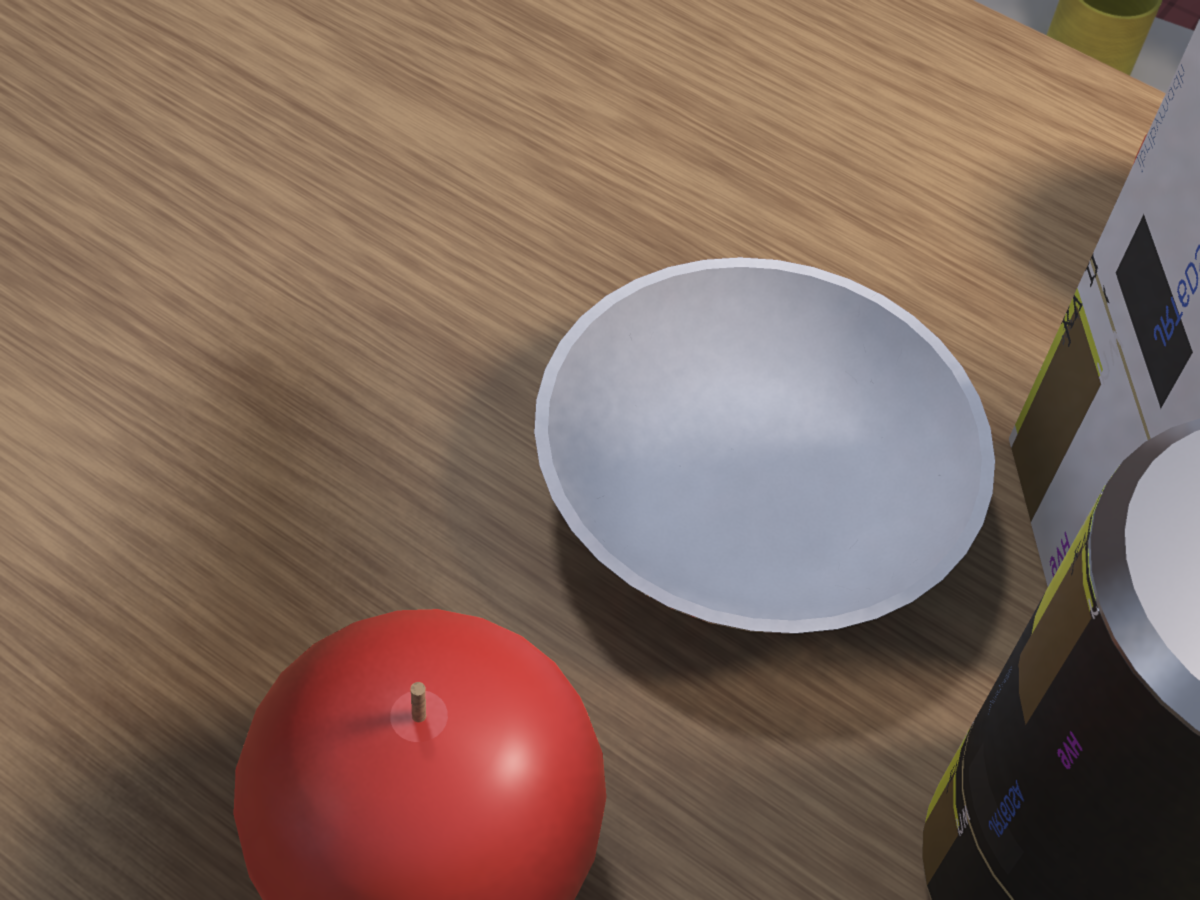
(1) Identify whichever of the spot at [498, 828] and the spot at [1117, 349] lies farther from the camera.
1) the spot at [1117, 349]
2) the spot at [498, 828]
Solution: 1)
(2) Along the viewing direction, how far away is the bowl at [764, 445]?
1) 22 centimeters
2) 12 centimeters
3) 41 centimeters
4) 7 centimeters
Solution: 3)
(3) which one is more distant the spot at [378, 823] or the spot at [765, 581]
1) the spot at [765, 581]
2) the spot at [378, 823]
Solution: 1)
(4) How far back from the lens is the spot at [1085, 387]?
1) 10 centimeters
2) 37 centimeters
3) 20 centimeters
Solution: 2)
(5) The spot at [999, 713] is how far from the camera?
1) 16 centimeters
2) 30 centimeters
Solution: 2)
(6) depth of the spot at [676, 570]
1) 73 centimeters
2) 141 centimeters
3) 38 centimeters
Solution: 3)
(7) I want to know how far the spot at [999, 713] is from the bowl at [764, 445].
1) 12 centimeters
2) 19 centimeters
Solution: 1)
